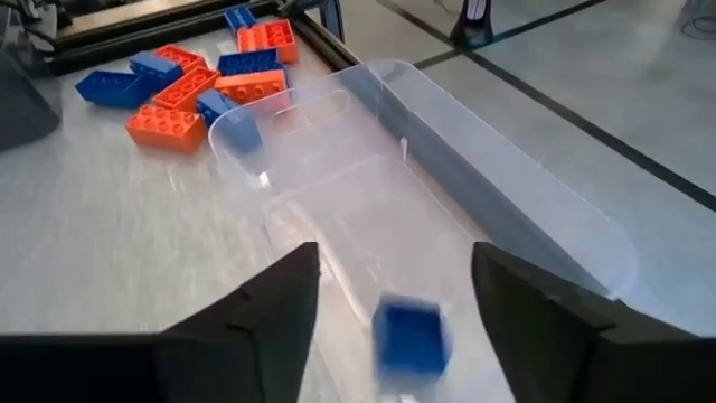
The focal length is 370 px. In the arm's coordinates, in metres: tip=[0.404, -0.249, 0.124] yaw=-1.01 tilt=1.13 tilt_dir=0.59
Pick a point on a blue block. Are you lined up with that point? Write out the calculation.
Blue block: at (407, 335)
Where the gripper would land if lowered vertically: (389, 389)
Offset right in the image: about 0.009 m
Offset up in the image: about 0.017 m
Image right, in the arm's axes = (cos(yaw), sin(yaw)) = (cos(-1.01), sin(-1.01)) = (0.532, -0.847)
Image up, in the arm's axes = (-sin(yaw), cos(yaw)) = (0.847, 0.532)
Move = offset right * image right + offset up * image up = 0.009 * (0.532, -0.847) + 0.017 * (0.847, 0.532) = (0.019, 0.001) m
Goal = tip + move = (0.404, -0.249) + (0.019, 0.001) = (0.423, -0.248) m
Distance to move = sqrt(0.019^2 + 0.001^2) = 0.019 m
Lined up (within 0.02 m)? 0.019 < 0.02, so yes
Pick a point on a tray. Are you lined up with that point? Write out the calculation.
Tray: at (503, 202)
Where the gripper would land if lowered vertically: (389, 389)
Offset right in the image: about 0.078 m
Offset up in the image: about 0.100 m
Image right, in the arm's axes = (cos(yaw), sin(yaw)) = (cos(-1.01), sin(-1.01)) = (0.532, -0.847)
Image up, in the arm's axes = (-sin(yaw), cos(yaw)) = (0.847, 0.532)
Move = offset right * image right + offset up * image up = 0.078 * (0.532, -0.847) + 0.100 * (0.847, 0.532) = (0.126, -0.013) m
Goal = tip + move = (0.404, -0.249) + (0.126, -0.013) = (0.530, -0.262) m
Distance to move = sqrt(0.126^2 + (-0.013)^2) = 0.127 m
Lined up (within 0.02 m)? 0.127 >= 0.02, so no
